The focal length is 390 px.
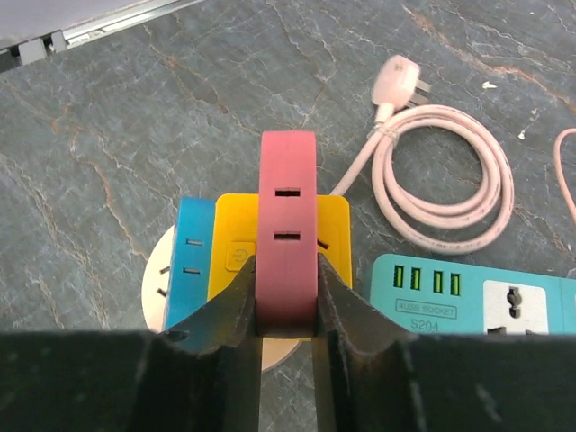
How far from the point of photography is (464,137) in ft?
0.896

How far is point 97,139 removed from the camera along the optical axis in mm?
290

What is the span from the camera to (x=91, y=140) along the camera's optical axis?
0.290m

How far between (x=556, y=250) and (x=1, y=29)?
486mm

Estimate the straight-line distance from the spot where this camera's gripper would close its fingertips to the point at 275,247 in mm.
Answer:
44

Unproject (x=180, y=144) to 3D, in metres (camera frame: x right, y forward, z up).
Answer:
(-0.079, 0.286, 0.052)

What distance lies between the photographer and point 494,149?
266 mm

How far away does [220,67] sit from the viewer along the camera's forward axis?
310mm

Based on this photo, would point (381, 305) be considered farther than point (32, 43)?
No

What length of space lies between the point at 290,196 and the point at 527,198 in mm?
222

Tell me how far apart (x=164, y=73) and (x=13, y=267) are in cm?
17.8

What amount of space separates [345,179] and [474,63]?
0.152 metres

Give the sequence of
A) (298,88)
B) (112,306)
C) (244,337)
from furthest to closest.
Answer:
(298,88)
(112,306)
(244,337)

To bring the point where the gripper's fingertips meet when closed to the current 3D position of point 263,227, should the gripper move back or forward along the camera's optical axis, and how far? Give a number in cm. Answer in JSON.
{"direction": "back", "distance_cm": 4.1}

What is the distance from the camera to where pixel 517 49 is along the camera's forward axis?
0.308 metres

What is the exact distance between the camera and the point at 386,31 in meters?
0.318

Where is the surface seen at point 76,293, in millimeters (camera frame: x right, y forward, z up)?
(-136, 249, -50)

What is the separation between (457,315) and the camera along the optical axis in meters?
0.207

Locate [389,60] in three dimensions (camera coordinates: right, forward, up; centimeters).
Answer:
(7.5, 28.7, 11.5)

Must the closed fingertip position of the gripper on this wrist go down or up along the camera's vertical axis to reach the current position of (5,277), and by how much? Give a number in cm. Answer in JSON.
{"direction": "down", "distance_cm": 2.3}

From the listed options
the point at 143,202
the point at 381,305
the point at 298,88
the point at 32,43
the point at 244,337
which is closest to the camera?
the point at 244,337

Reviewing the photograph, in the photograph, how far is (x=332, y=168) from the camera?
27.5cm

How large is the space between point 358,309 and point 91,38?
352mm

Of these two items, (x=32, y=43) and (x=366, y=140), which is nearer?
(x=366, y=140)

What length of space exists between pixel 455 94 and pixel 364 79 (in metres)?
0.070

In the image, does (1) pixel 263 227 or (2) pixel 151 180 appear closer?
(1) pixel 263 227

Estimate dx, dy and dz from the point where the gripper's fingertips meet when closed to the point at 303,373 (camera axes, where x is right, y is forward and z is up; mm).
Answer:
(10, 78, -75)
